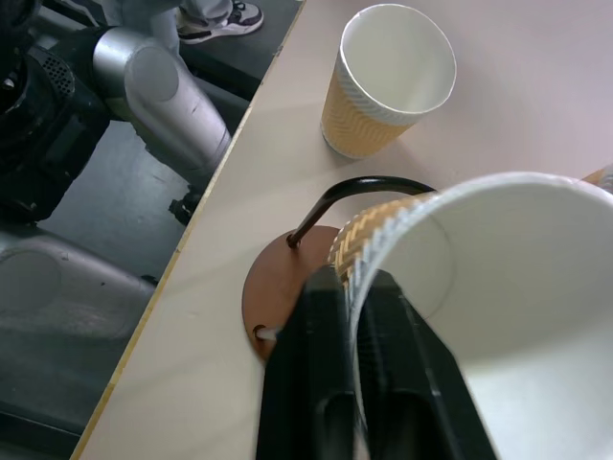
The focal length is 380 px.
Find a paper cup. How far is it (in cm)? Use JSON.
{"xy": [395, 67], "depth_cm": 26.9}
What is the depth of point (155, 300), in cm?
24.9
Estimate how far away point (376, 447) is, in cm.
6.4
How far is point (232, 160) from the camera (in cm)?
27.9
